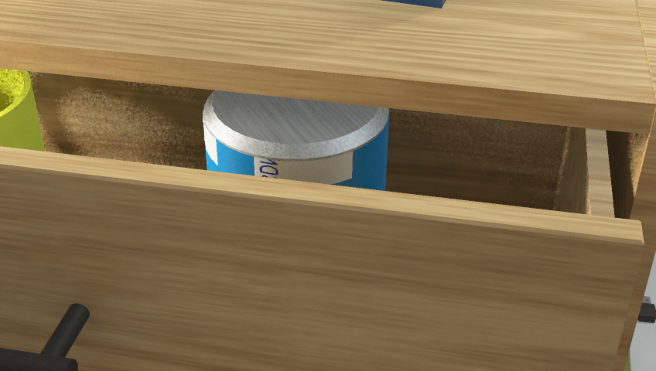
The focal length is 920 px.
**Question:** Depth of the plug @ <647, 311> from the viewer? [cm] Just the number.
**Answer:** 84.5

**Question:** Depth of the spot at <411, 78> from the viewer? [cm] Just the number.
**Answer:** 32.5

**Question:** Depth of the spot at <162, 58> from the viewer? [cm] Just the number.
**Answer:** 33.9

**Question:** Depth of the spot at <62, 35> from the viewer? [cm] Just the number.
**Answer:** 35.2

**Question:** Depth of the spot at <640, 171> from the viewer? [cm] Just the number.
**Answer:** 32.7

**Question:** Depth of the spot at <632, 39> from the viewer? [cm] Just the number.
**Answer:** 35.3

